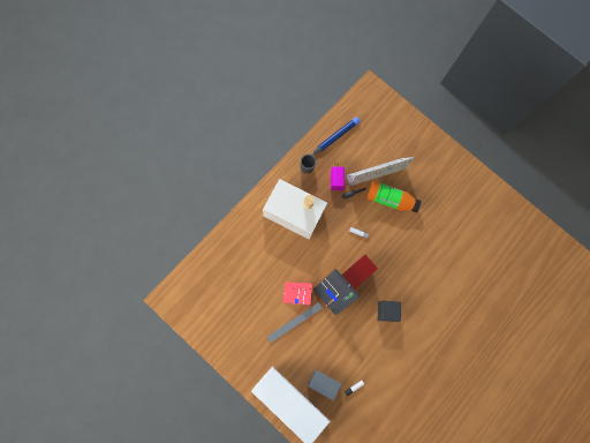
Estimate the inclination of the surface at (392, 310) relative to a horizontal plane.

roughly 0 deg

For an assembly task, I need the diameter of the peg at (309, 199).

roughly 21mm

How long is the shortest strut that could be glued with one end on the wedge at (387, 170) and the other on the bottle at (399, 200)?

roughly 10mm

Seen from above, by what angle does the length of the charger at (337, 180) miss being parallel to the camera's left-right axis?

roughly 88 deg

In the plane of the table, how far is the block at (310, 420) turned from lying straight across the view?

roughly 42 deg

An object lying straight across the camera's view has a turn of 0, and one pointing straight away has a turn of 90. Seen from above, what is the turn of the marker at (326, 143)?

roughly 39 deg

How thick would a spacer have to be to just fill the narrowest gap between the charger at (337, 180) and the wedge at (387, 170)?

roughly 8mm

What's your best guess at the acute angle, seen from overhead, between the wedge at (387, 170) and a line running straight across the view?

roughly 19 deg

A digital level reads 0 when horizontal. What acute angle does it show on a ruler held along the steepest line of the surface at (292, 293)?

roughly 27 deg

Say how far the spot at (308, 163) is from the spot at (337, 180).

roughly 87mm

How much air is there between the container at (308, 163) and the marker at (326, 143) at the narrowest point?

roughly 11mm

